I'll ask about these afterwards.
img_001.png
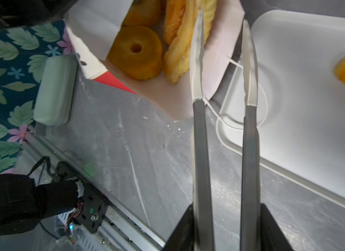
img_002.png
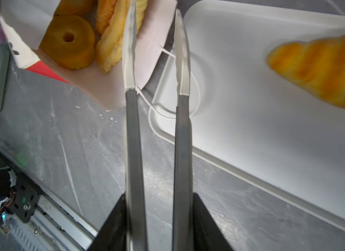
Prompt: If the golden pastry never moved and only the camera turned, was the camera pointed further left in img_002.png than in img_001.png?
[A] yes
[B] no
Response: [B] no

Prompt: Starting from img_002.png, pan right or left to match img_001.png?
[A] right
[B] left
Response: [B] left

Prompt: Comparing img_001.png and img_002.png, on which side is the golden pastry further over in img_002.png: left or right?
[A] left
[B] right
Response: [A] left

